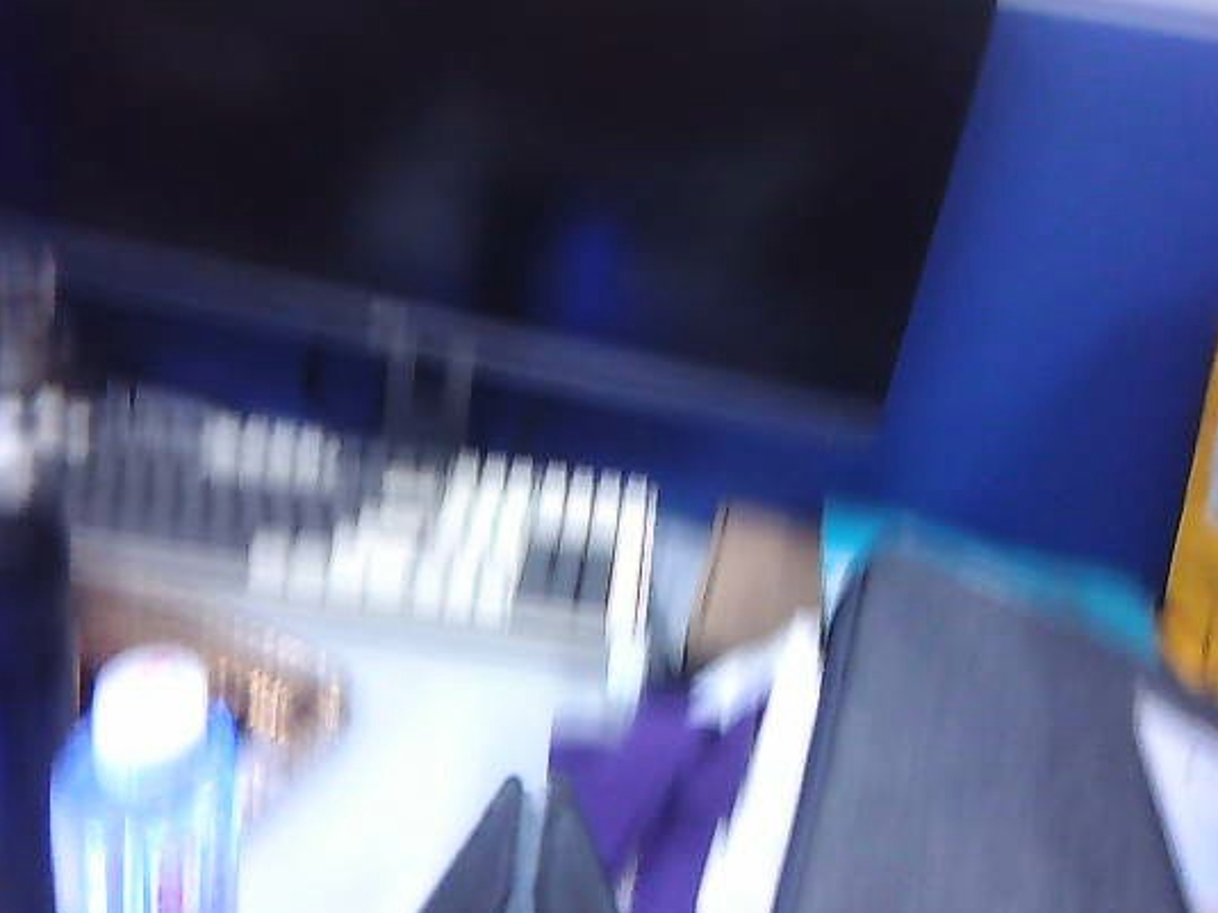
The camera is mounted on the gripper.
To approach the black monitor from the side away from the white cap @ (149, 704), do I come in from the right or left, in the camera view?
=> right
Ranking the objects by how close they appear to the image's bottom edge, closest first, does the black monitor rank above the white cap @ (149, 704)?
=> no
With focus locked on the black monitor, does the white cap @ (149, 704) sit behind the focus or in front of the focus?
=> in front of the focus
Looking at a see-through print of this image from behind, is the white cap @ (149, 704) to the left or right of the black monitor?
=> right
